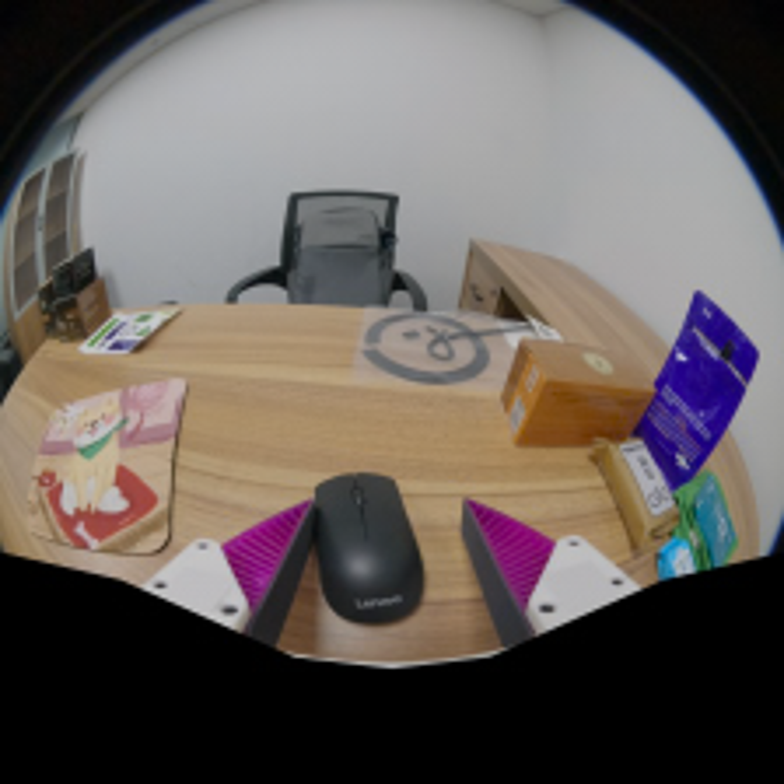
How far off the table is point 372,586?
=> It's 40 mm up.
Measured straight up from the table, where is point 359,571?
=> Its height is 43 mm.
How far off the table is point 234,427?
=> Its height is 0 mm.
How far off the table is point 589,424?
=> Its height is 31 mm.
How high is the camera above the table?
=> It's 195 mm up.
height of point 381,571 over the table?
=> It's 44 mm up.
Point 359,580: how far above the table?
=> It's 41 mm up.
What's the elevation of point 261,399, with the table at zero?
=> Its height is 0 mm.
